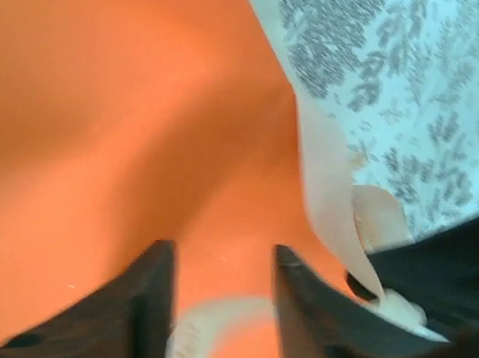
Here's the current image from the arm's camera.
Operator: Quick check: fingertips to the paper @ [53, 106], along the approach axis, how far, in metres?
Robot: 0.055
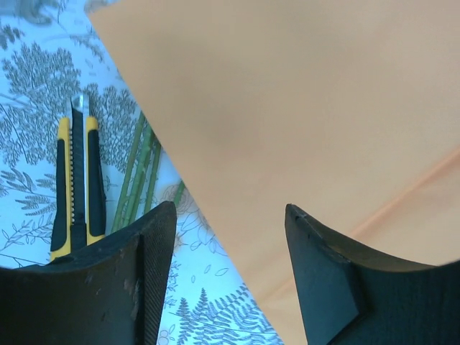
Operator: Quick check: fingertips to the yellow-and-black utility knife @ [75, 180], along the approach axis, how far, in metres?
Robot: 0.057
